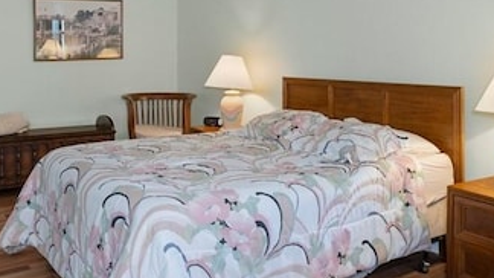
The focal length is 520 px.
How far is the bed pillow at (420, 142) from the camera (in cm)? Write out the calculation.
Edges: (393, 132), (441, 150)
True size ≈ 31.1 cm
Size in pixels = √((441 − 393)² + (150 − 132)²) = 51 px
Depth = focal length × true size / size in pixels = 520 × 31.1 / 51 = 317.1 cm
